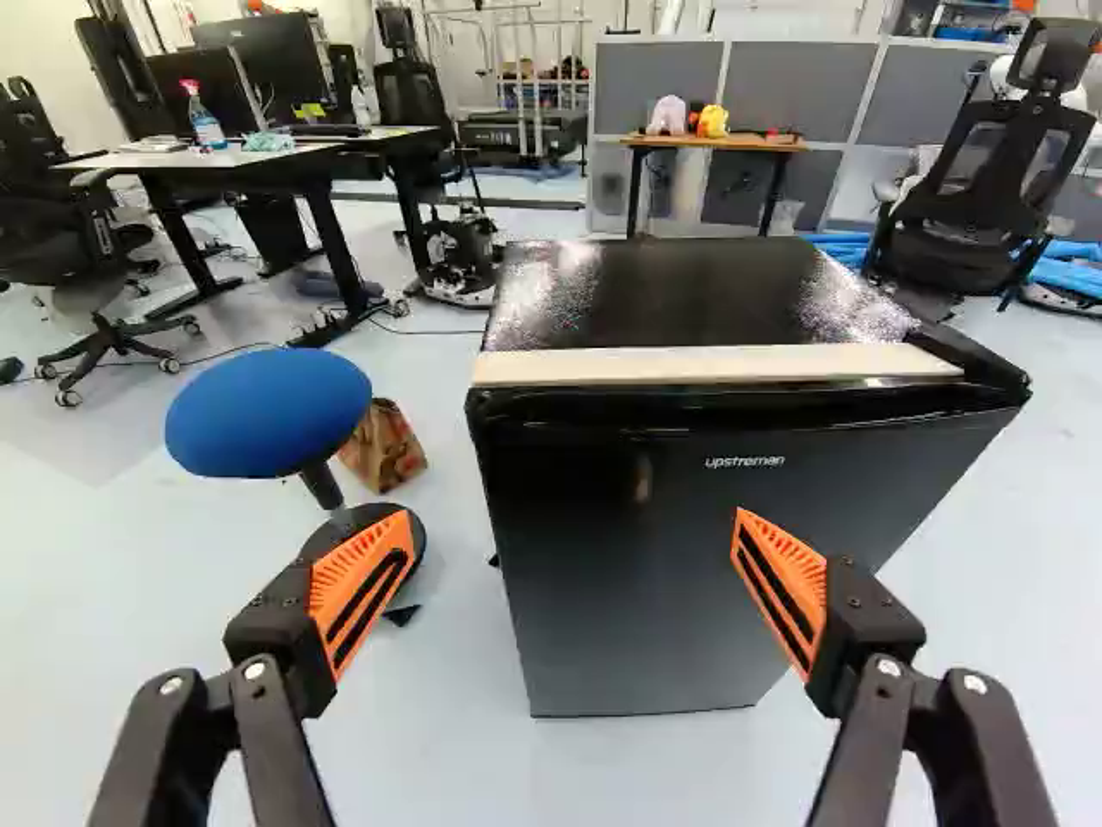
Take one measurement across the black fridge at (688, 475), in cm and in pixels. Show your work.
True size ~ 44.5 cm
Opposite edges: (482, 480), (964, 470)
Size in the image = sqrt((964 - 482)**2 + (480 - 470)**2) = 482 px
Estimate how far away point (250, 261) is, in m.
2.90
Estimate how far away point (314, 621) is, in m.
0.12
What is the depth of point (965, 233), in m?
1.49
